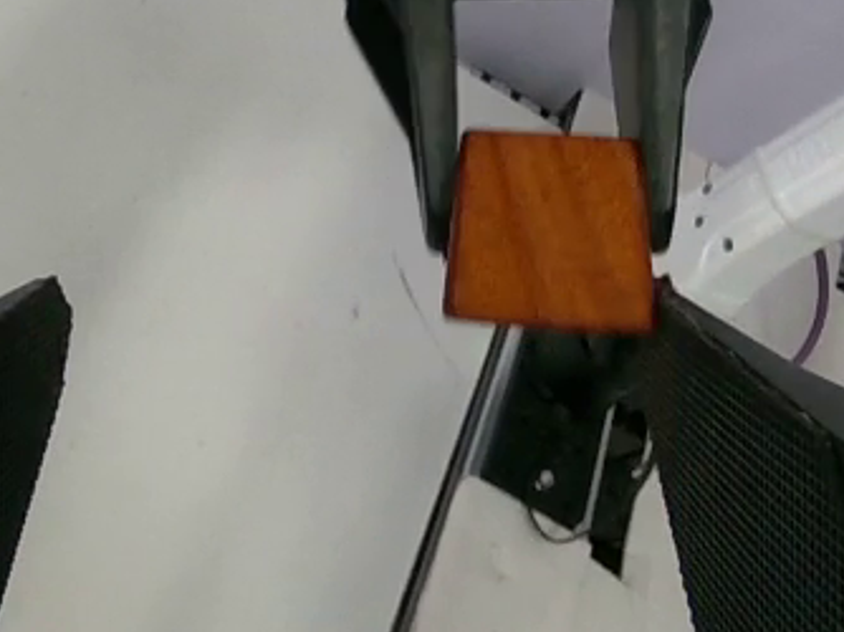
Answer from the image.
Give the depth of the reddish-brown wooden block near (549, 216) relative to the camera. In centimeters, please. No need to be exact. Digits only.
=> 15
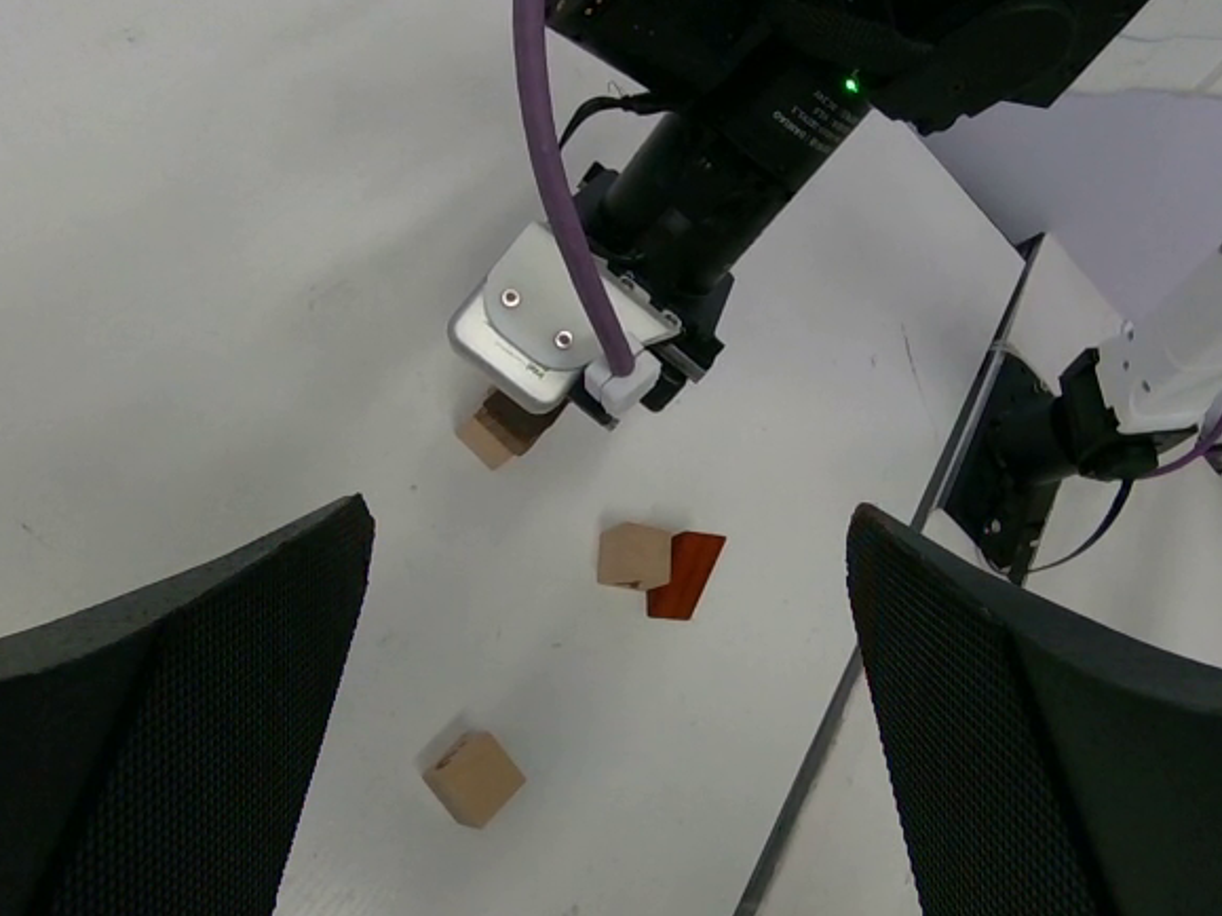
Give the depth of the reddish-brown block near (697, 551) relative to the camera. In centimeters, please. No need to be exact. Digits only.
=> 46
